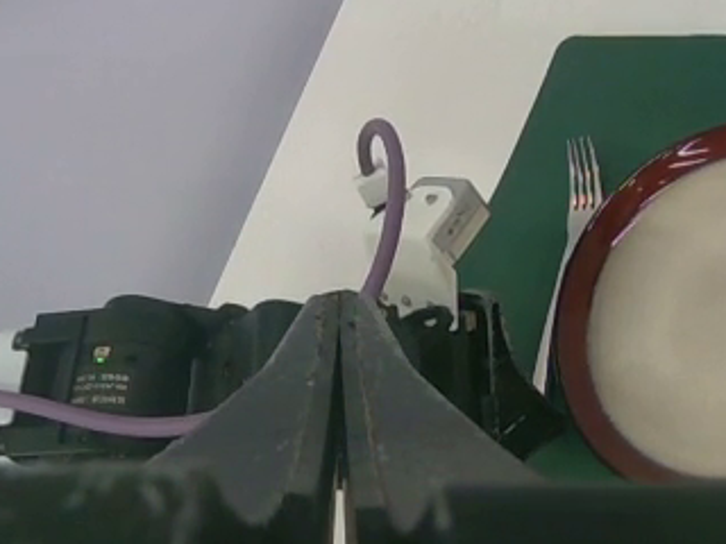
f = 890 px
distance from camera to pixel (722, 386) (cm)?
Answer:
45 cm
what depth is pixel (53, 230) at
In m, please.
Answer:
0.93 m
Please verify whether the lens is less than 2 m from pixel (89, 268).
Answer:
yes
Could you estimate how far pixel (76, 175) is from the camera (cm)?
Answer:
93 cm
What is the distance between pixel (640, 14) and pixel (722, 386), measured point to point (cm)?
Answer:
27 cm
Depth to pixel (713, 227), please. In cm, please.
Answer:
48 cm
